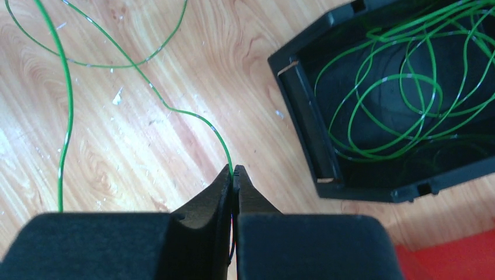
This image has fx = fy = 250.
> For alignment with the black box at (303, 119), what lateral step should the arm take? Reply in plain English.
Estimate: 50 millimeters right.
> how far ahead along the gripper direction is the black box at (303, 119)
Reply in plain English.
Estimated 53 millimeters.
